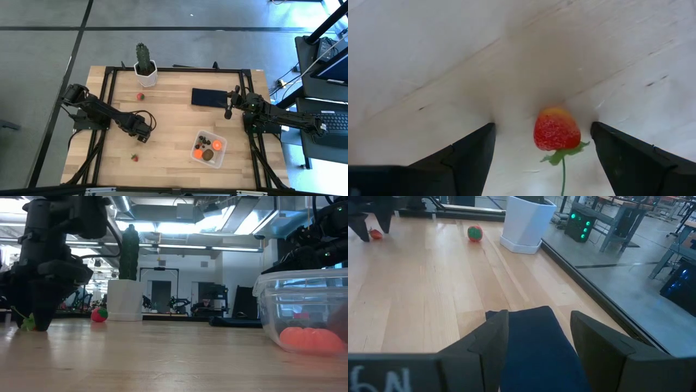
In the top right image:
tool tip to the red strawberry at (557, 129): 0.023 m.
